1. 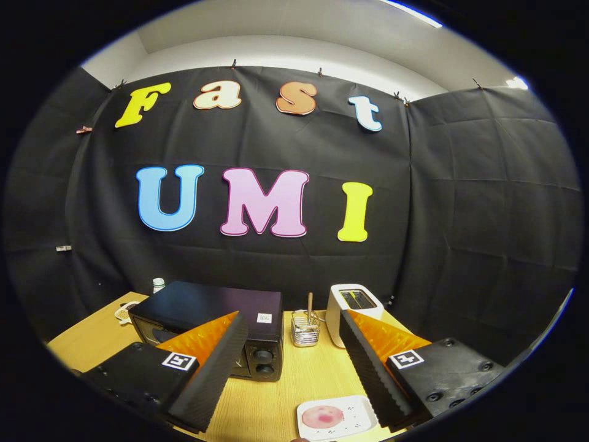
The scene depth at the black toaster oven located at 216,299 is 41 cm.
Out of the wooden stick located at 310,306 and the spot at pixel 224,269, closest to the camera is the wooden stick located at 310,306.
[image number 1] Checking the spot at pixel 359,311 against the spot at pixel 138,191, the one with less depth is the spot at pixel 359,311.
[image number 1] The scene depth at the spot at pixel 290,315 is 66 cm.
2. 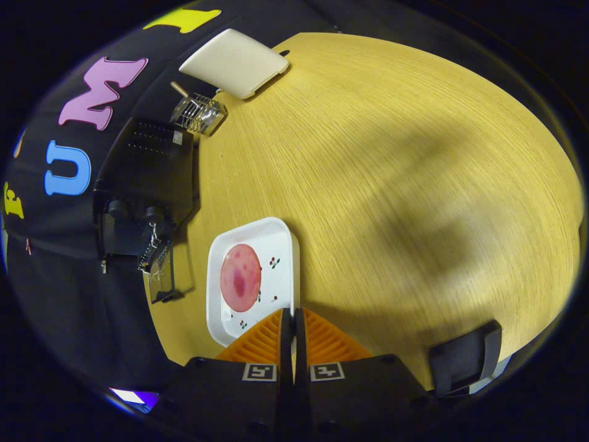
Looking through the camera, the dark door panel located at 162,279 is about 34 cm away.
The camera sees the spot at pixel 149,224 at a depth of 31 cm.
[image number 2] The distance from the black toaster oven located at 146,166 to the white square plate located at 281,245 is 29 cm.
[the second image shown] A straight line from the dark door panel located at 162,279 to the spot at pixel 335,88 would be 48 cm long.
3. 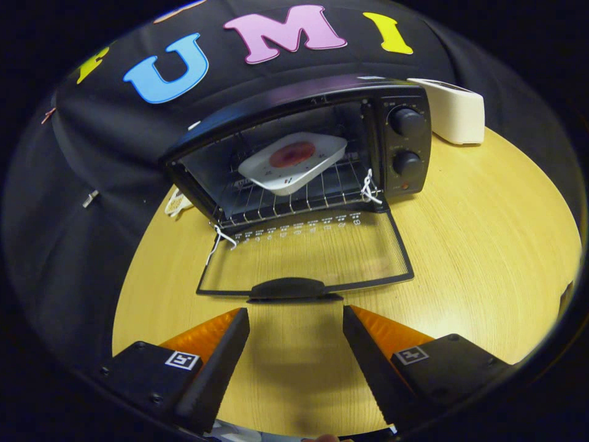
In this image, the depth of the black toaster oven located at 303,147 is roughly 30 cm.
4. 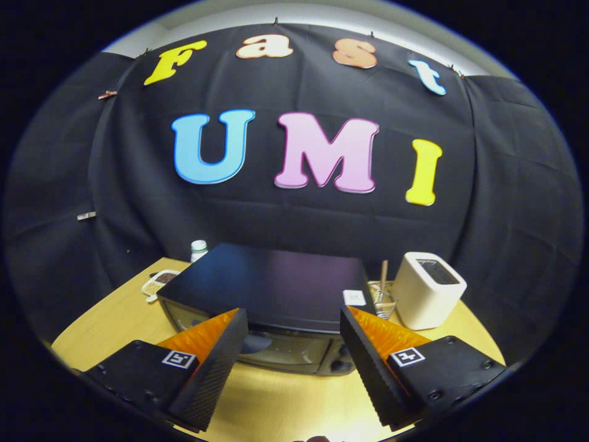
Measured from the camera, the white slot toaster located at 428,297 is 34 cm away.
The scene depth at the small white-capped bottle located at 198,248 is 49 cm.
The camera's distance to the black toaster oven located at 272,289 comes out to 28 cm.
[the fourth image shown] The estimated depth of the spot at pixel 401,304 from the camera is 44 cm.
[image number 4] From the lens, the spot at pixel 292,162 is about 71 cm away.
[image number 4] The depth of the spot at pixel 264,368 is 27 cm.
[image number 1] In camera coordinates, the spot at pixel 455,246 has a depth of 72 cm.
